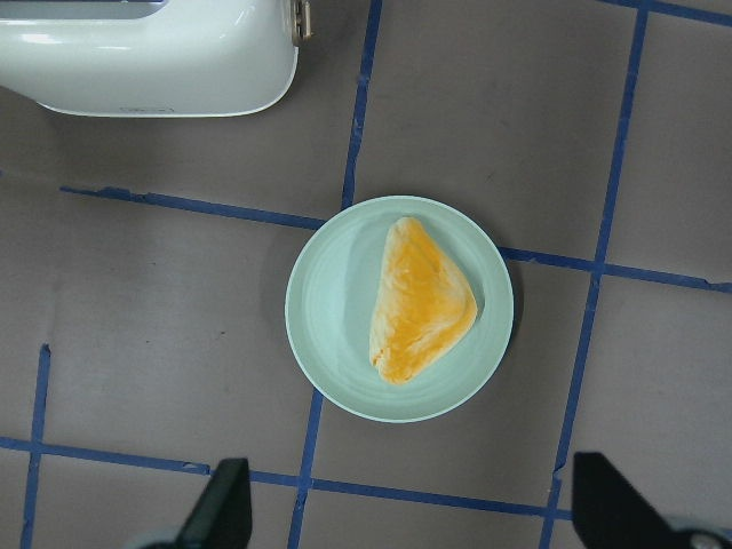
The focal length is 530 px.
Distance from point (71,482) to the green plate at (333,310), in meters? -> 0.289
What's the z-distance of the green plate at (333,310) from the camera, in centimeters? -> 47.8
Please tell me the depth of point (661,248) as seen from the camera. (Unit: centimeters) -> 49.3
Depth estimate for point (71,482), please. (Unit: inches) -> 19.2
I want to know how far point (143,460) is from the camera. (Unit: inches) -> 19.2
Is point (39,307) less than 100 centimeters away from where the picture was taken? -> Yes.
